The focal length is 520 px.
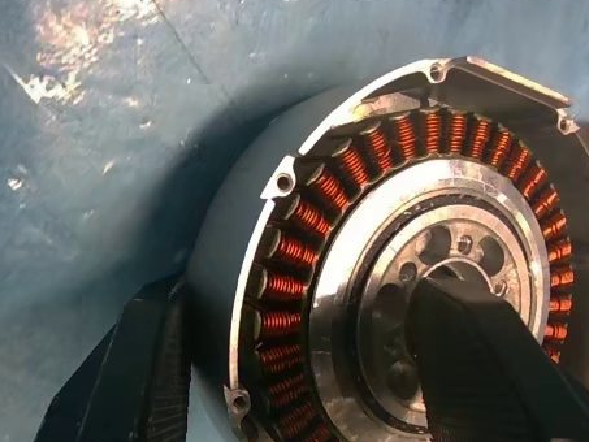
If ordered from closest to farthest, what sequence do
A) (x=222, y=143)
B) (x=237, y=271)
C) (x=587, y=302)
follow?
(x=237, y=271), (x=222, y=143), (x=587, y=302)

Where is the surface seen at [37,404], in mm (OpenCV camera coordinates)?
(-50, 36, 95)

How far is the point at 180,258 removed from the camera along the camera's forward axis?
10.6 centimetres

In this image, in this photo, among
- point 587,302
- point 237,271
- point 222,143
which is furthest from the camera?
point 587,302

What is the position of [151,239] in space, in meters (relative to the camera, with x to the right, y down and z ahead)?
(-0.029, 0.004, 0.101)

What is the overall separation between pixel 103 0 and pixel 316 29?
0.153ft

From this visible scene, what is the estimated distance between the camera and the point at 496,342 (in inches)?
2.92

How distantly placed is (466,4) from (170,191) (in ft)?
0.308

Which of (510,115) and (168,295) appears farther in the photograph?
(510,115)

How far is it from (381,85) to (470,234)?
3.7 centimetres

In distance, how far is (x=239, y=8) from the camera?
101mm

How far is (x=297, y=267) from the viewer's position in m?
0.094

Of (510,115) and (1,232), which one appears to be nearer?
(1,232)

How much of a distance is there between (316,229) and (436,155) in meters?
0.029

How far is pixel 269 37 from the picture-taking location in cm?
10.7

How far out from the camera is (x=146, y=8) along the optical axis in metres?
0.090

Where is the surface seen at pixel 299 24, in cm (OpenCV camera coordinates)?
(0.1, -4.2, 11.0)

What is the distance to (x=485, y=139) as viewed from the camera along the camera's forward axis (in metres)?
0.109

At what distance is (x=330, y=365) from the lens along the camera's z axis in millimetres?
98

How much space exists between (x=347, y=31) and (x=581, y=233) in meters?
0.074

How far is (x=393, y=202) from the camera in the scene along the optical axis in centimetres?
9.9

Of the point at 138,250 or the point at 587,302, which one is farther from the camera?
the point at 587,302
